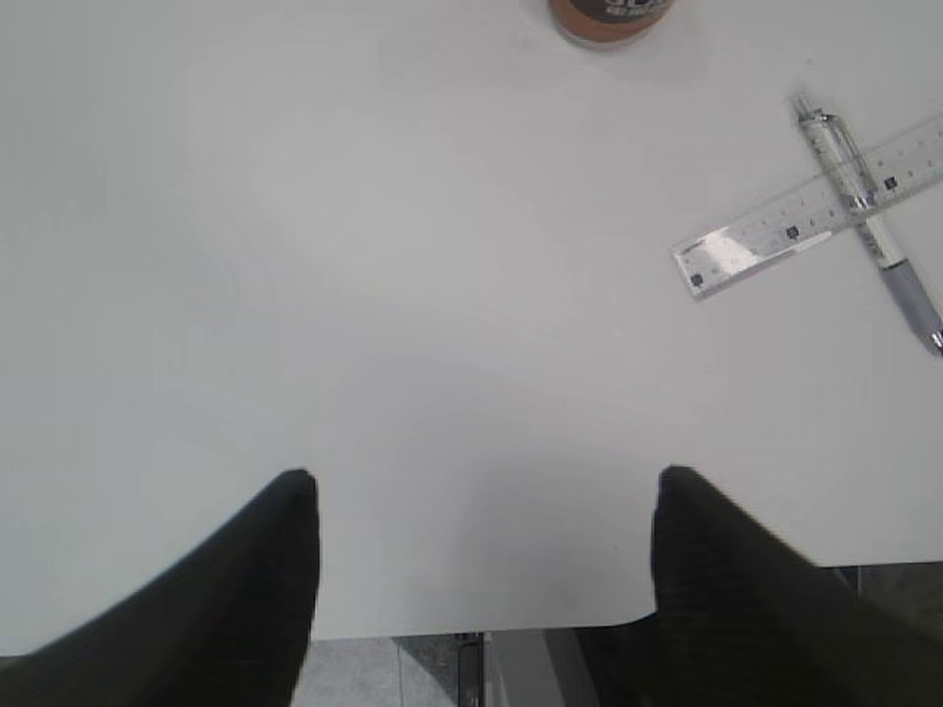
Find: distance between gripper tips and the grey pen at (830, 139). Give it in cm. ~30.8 centimeters.
How much higher or lower than the tool line is the coffee at (597, 22), as seen by the wrist camera? Give it in cm. Up by 8.4 centimeters.
Should the hand be moved left or right to match up with the coffee at (597, 22)? Right.
